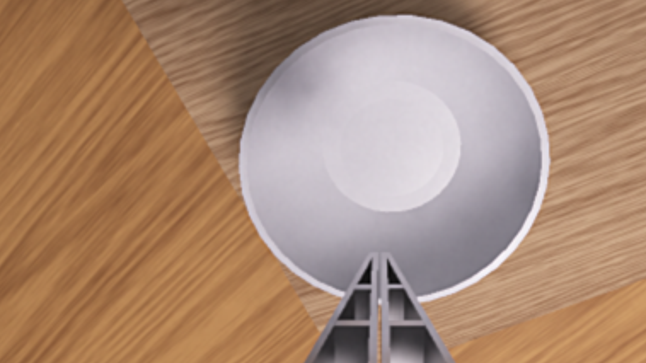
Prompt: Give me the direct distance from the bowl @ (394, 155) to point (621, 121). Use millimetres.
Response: Just about 116 millimetres.

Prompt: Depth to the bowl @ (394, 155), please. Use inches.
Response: Its depth is about 8 inches.

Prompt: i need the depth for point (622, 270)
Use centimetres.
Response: Estimated at 22 centimetres.

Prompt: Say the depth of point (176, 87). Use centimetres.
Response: Its depth is about 21 centimetres.

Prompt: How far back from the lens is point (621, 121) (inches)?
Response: Depth: 7 inches.

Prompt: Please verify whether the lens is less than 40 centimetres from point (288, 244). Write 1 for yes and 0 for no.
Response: 1

